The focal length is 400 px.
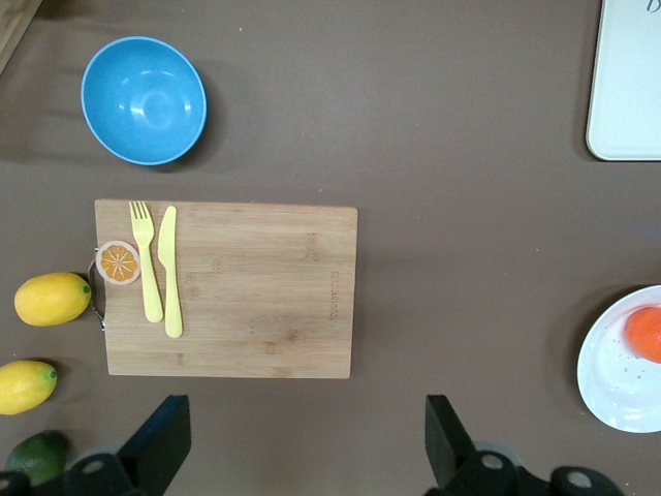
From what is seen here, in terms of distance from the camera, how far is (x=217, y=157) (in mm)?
502

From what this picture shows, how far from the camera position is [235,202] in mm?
514

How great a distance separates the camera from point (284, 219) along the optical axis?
509 mm

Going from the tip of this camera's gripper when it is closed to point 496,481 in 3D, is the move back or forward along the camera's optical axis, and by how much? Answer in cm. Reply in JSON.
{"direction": "back", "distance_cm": 6.8}

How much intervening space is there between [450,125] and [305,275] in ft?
0.880

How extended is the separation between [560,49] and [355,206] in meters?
0.323

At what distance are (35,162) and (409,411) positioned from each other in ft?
1.960

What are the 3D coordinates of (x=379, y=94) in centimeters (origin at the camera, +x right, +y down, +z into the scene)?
(5.7, -19.7, 49.8)

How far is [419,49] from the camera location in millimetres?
490

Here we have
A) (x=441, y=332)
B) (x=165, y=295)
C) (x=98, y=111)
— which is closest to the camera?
(x=98, y=111)

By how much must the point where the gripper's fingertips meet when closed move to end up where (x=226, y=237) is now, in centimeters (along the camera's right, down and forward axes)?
(-12.6, -8.2, 34.5)

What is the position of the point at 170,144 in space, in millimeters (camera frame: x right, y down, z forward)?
(-194, -129, 473)

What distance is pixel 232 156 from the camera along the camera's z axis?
50.3 cm

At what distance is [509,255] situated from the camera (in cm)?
54.7

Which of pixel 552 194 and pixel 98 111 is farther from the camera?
pixel 552 194

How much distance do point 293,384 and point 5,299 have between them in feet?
1.303

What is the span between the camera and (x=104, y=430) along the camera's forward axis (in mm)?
563

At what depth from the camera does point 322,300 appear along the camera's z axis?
0.532m

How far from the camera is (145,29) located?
470mm

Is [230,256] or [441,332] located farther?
[441,332]

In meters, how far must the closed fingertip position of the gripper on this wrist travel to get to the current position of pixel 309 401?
0.434

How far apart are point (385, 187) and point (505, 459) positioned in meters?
0.439

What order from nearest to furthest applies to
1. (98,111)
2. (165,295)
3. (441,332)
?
(98,111)
(165,295)
(441,332)

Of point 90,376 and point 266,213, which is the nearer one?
point 266,213

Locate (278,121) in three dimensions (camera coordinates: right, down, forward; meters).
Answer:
(-0.069, -0.163, 0.498)

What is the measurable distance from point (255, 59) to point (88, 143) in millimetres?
231

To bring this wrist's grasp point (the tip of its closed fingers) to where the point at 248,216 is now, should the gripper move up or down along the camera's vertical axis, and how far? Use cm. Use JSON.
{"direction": "up", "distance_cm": 10.8}
